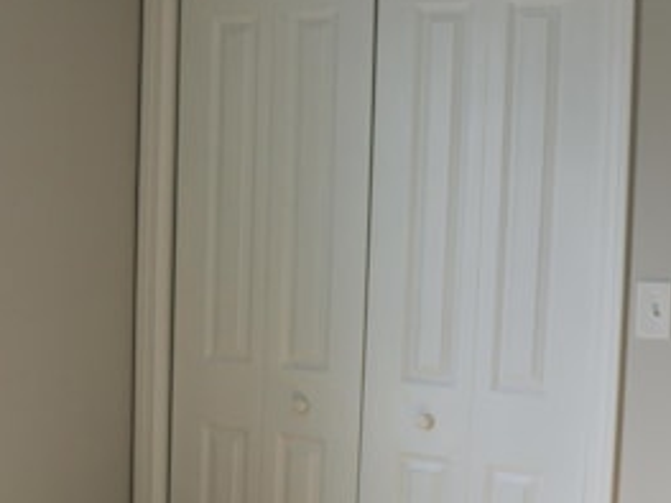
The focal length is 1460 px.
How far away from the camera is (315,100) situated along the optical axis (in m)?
3.79

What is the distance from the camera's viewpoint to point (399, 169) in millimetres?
3659

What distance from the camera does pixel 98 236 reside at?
12.7ft

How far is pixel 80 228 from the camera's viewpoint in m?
3.81

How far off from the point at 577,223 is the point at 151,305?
3.96 ft

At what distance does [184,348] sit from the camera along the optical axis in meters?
4.01

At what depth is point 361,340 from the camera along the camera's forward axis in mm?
3727

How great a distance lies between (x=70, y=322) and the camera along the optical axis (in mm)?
3790

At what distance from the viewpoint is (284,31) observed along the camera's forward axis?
3.84 m

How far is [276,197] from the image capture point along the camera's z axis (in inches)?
152

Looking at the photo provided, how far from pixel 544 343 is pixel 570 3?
0.77m

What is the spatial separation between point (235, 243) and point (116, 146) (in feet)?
1.36

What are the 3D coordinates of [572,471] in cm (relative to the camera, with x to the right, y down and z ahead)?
(54, 51, 343)

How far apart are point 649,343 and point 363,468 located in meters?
0.82

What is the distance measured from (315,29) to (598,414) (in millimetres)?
1208

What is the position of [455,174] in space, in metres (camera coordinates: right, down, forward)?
(0.28, -0.18, 3.59)

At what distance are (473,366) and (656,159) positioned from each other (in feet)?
2.13

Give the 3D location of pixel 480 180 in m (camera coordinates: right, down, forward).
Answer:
(0.34, -0.17, 3.56)
